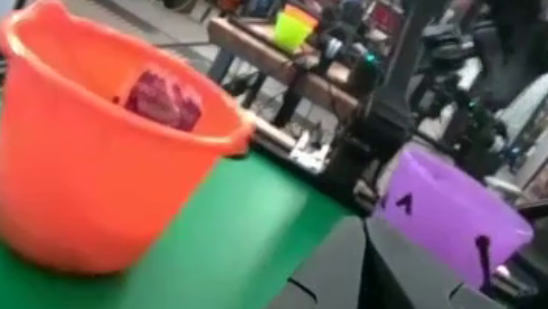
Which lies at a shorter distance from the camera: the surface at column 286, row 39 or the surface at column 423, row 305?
The surface at column 423, row 305

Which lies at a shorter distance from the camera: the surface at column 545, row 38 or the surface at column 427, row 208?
The surface at column 545, row 38

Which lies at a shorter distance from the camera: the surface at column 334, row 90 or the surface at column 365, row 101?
The surface at column 365, row 101

